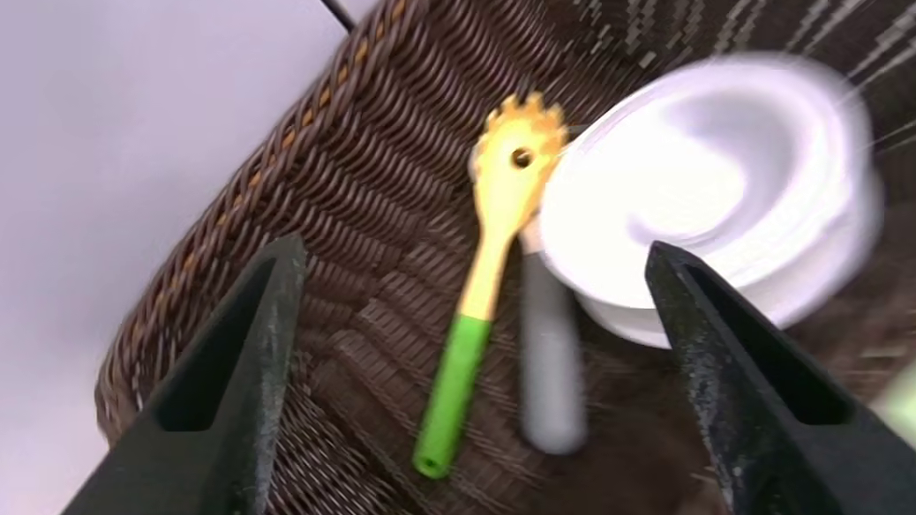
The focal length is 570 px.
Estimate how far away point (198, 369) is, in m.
0.085
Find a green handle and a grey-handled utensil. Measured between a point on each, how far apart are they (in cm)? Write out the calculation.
Green handle: pixel (454, 390), depth ≈ 25.8 cm
Grey-handled utensil: pixel (551, 372), depth ≈ 23.6 cm
Offset in the image plane ≈ 4.1 cm
Depth offset = 25.8 - 23.6 = 2.2 cm
Distance = √(offset in the image plane² + depth offset²) = √(4.1² + 2.2²) = 4.7 cm
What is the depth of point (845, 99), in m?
0.201
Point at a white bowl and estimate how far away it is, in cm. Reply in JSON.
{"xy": [715, 186], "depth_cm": 20.1}
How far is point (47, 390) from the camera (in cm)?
22.5
